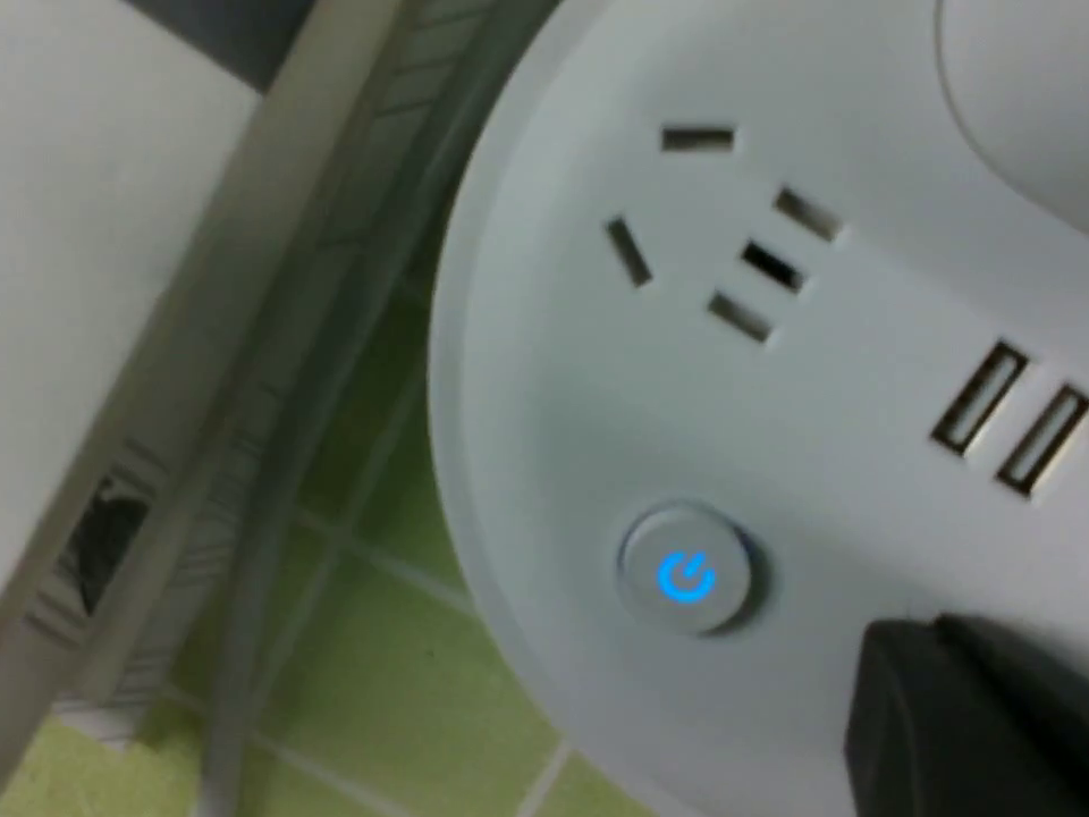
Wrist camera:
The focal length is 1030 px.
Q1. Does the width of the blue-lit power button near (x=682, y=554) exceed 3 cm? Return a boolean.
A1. False

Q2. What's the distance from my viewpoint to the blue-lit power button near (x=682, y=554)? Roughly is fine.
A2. 12 cm.

